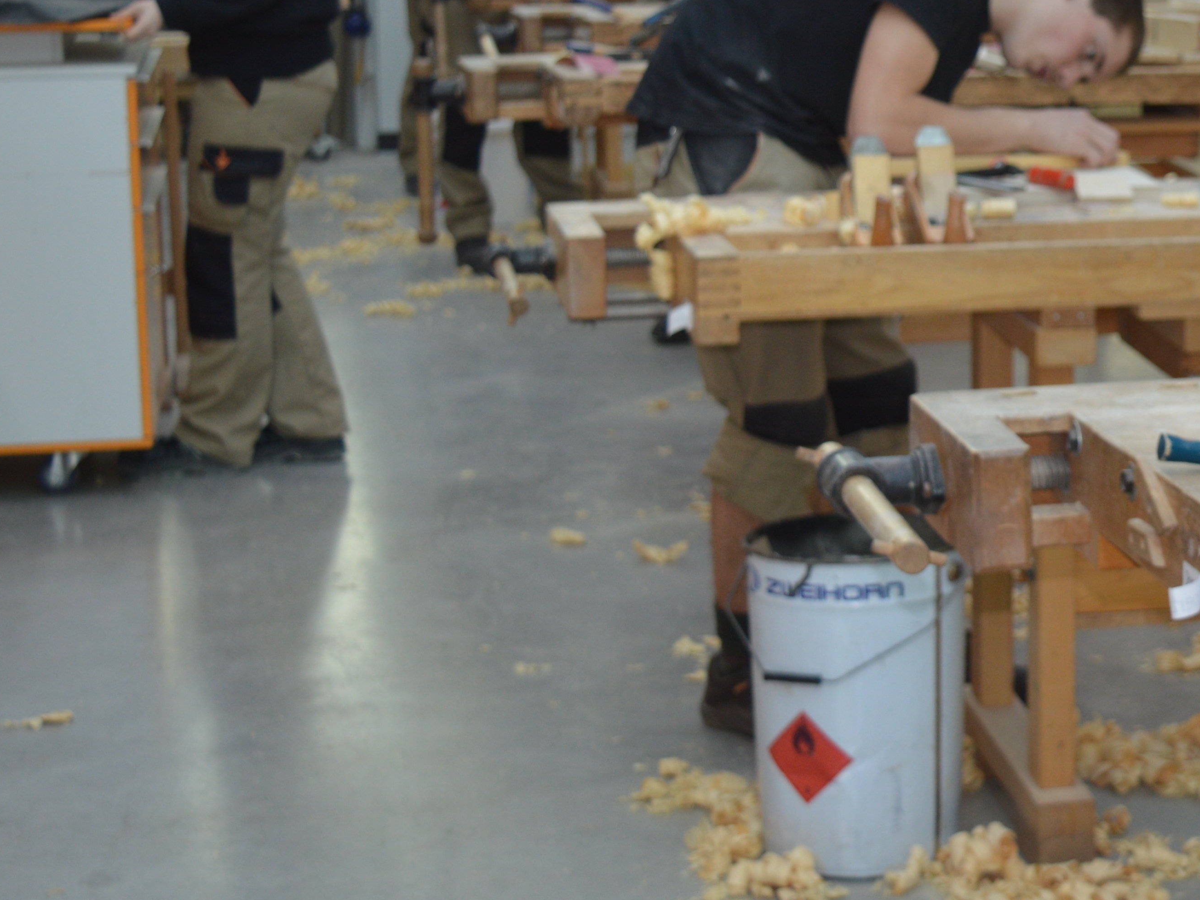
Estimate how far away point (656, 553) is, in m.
4.117
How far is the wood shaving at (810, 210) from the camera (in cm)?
301.2
